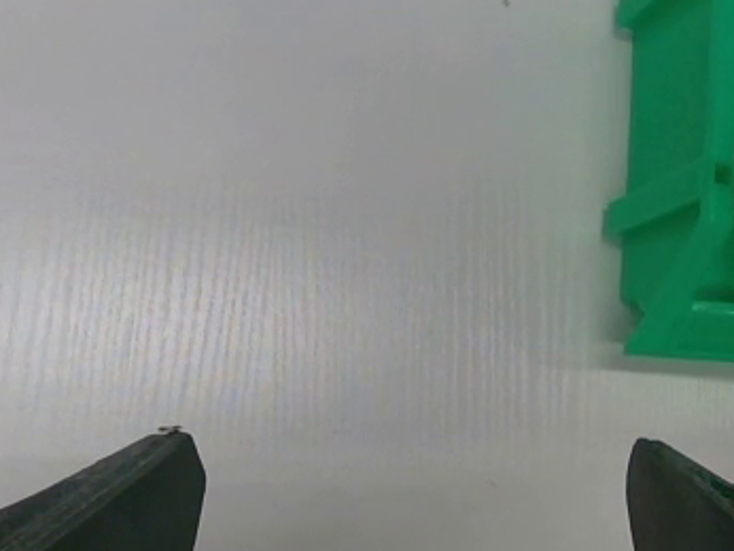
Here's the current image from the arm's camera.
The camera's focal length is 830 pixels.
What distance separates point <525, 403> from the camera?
Close to 0.318 metres.

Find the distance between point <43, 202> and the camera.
Around 0.300 metres.

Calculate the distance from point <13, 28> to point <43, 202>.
About 0.062 metres, straight-line.

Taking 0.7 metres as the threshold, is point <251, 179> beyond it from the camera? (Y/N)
N

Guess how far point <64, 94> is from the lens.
It's roughly 0.307 metres from the lens.

